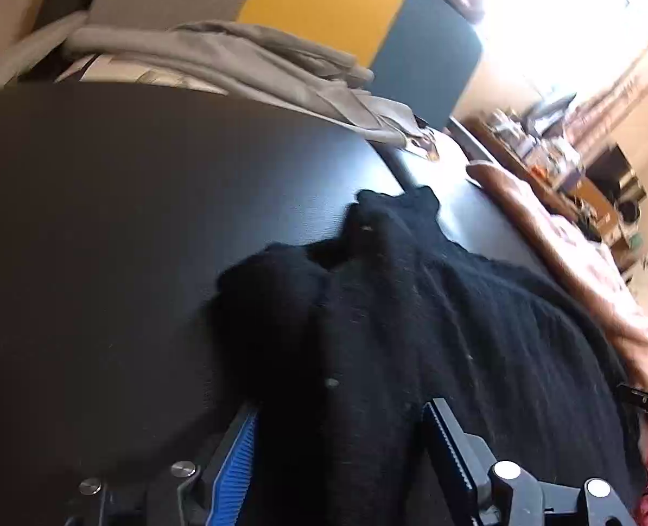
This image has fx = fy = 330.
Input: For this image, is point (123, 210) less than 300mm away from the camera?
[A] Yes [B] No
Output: [A]
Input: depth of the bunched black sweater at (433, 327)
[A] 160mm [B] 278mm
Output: [A]
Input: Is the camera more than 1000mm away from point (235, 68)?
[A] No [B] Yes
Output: [A]
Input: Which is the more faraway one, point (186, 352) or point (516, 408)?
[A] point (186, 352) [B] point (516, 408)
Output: [B]
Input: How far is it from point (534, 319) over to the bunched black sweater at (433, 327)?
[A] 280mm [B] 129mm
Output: [B]
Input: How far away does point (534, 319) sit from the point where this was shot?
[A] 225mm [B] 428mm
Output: [A]
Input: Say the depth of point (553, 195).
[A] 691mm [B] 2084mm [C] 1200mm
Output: [C]
